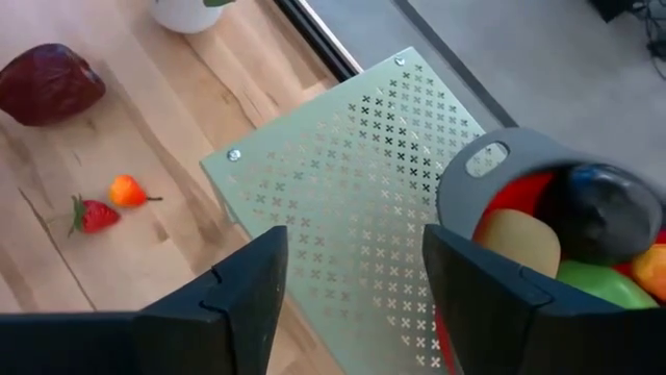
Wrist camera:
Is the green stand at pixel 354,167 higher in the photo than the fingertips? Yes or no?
yes

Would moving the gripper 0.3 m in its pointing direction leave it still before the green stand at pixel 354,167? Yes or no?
no

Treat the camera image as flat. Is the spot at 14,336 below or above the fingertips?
below

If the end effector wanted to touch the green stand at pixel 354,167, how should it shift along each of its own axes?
0.006 m right, 0.023 m down, 0.154 m forward

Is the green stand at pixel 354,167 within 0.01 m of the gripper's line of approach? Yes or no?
no

